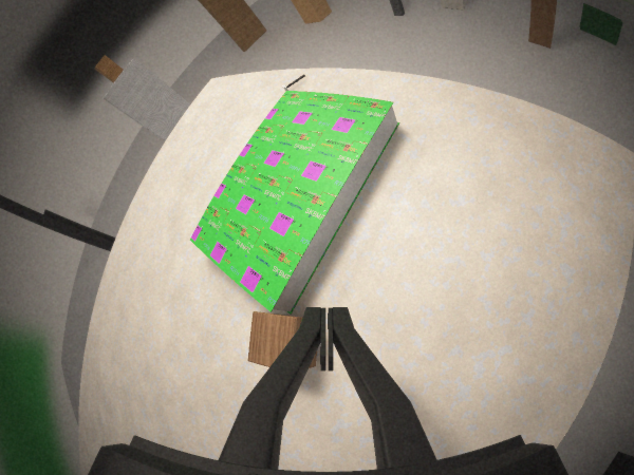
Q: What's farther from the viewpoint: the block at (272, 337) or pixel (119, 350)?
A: Pixel (119, 350) is the farther one.
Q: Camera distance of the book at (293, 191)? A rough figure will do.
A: Somewhere near 24cm.
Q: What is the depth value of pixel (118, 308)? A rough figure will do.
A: It's 41cm away.
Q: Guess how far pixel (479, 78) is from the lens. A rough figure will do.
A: It's roughly 109cm from the lens.
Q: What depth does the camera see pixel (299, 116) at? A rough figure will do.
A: It's 28cm away.
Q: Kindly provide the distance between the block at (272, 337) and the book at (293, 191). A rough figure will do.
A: Looks like 13cm.
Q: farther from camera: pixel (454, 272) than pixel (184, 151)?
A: no
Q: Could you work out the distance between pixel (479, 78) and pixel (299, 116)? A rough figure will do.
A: About 146cm, straight-line.
